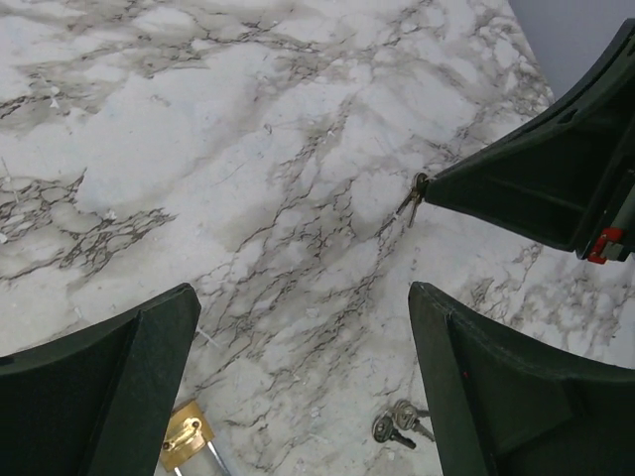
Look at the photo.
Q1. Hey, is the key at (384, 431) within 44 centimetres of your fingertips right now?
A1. Yes

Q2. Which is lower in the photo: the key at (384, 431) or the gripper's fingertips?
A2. The key at (384, 431)

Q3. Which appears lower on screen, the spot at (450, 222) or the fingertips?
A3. The fingertips

